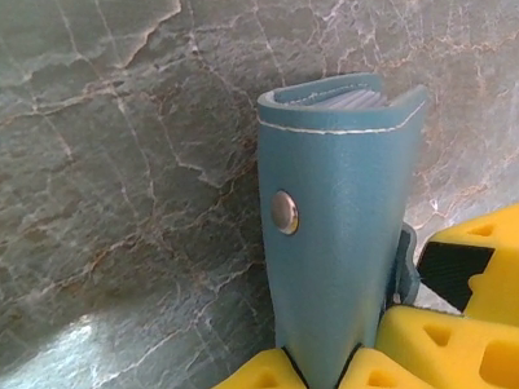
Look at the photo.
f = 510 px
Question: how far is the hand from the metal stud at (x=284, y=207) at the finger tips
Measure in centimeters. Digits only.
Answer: 4

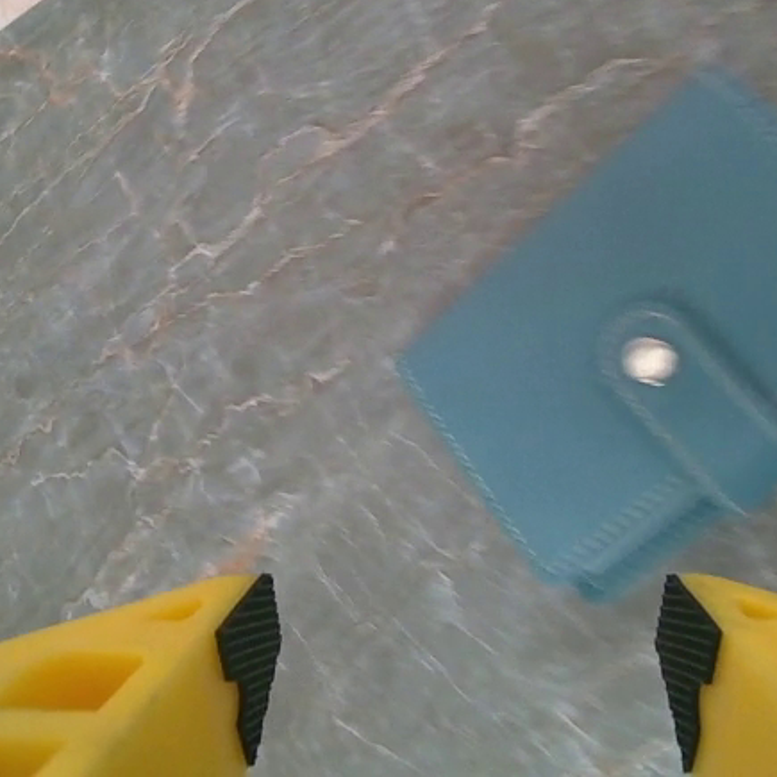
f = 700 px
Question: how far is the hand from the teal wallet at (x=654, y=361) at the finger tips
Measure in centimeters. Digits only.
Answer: 7

